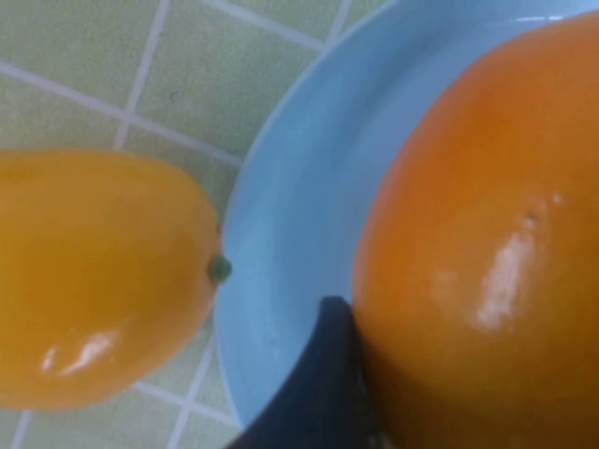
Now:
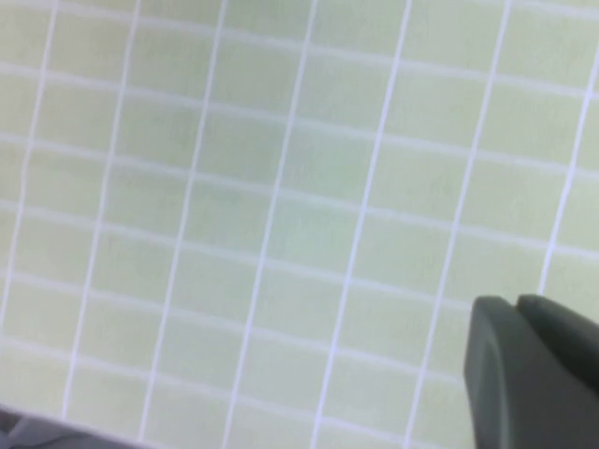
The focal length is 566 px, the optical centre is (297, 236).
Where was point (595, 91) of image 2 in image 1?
out of view
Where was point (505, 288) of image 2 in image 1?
out of view
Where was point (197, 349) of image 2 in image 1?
out of view
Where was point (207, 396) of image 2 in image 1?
out of view
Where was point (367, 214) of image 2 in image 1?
out of view
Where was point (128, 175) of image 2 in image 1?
out of view
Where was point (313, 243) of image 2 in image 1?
out of view
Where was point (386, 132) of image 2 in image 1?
out of view
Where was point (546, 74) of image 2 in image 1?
out of view
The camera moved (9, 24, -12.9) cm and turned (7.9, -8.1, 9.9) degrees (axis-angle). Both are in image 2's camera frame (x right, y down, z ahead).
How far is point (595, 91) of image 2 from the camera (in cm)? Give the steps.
Match in image 1: out of view, so can't triangulate
Estimated depth: about 29.1 cm
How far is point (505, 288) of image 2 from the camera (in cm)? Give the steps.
Match in image 1: out of view, so can't triangulate
Estimated depth: about 30.0 cm
